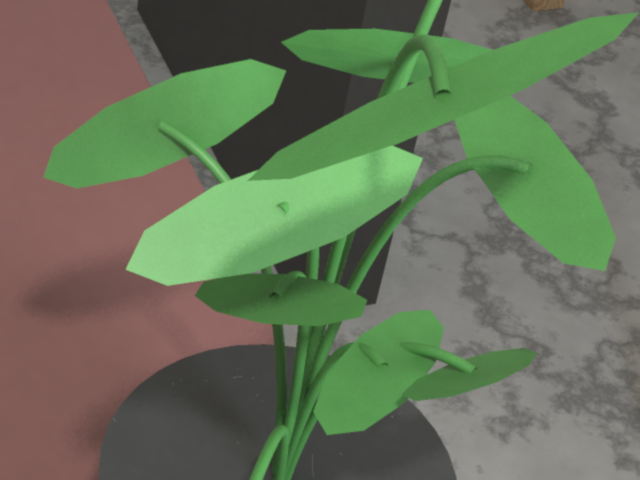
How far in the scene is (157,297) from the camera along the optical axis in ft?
2.89

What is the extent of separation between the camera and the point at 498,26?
224.2 cm

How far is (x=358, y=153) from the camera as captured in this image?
1.204 ft

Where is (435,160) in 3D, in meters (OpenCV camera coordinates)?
(0.141, -0.097, 1.998)

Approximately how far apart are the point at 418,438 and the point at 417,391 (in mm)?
154

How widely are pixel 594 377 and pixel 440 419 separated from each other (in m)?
0.19

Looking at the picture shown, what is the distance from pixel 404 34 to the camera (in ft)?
2.05

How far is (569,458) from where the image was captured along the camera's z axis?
1.67m

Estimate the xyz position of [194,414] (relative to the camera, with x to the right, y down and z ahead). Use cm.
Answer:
(-5.0, 6.9, 65.2)

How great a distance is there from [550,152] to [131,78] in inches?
21.87

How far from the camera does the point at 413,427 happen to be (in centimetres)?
66.5

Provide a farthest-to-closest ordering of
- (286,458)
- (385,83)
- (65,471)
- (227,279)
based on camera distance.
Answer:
(65,471)
(286,458)
(227,279)
(385,83)

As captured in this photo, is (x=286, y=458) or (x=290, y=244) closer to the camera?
(x=290, y=244)

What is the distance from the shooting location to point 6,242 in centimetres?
89.3

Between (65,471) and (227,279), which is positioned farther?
(65,471)

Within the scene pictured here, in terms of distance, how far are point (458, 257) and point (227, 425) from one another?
4.058 feet

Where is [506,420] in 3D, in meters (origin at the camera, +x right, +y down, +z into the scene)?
(0.192, 0.186, 1.692)

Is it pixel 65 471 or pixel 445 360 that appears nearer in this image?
pixel 445 360

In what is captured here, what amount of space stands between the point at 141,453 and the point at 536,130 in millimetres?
217

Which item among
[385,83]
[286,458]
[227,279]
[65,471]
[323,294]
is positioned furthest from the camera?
[65,471]

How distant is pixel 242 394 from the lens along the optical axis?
0.66 meters

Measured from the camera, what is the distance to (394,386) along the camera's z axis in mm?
530

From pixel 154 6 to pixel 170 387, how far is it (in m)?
1.45
